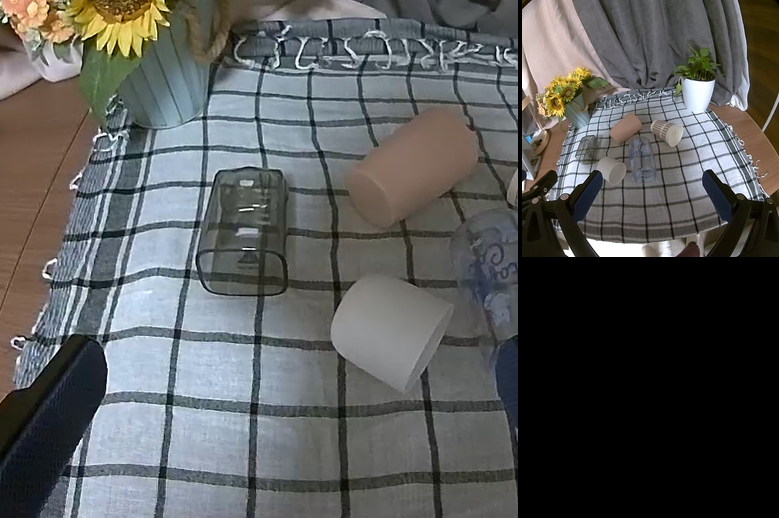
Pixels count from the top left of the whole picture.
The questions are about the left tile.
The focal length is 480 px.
Estimate how far from the lens the checked cloth near (274, 460) is. In mm, please. 281 millimeters
teleop here, will the pink cup near (411, 167) fit between the pads at 40 millimeters open? Reply YES or NO. NO
What's the real length of the pink cup near (411, 167), longest dimension, in mm? 125 millimeters
